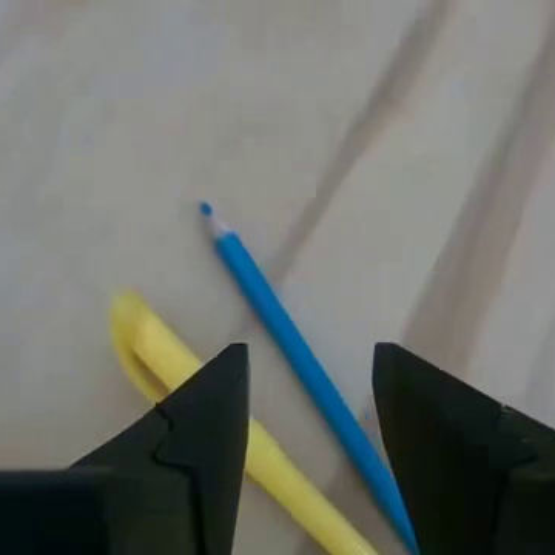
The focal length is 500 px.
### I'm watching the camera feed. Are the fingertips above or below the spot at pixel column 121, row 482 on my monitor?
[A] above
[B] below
A

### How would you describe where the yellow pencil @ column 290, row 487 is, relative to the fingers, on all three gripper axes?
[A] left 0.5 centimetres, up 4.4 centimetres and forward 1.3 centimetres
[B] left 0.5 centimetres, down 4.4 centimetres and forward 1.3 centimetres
B

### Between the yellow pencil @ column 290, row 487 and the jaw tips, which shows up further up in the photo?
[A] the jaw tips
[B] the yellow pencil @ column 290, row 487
A

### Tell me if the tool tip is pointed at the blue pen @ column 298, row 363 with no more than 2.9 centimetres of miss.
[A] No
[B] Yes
B

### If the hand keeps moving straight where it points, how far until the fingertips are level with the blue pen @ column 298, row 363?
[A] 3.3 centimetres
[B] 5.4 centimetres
A

